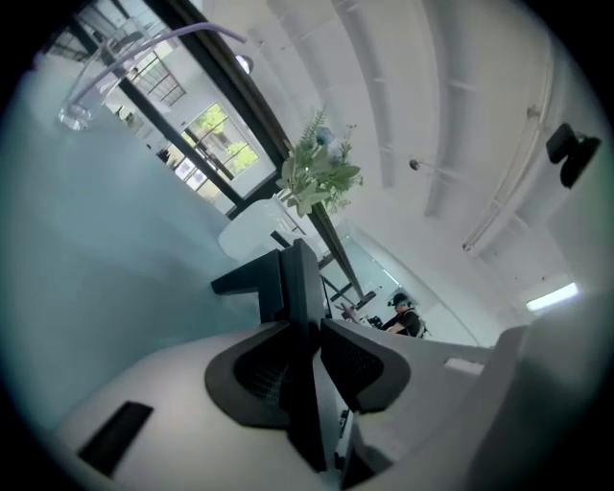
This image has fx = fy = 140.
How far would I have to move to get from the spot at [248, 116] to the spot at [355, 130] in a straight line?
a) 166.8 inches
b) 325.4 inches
a)
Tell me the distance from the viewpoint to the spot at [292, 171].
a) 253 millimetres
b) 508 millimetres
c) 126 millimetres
a)
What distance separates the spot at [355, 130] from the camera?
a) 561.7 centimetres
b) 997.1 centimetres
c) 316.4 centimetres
c)
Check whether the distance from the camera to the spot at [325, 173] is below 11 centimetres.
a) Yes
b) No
b)
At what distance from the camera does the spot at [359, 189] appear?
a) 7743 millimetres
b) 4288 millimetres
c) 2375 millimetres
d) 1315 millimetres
b)
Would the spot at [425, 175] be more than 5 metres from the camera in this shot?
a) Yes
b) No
b)
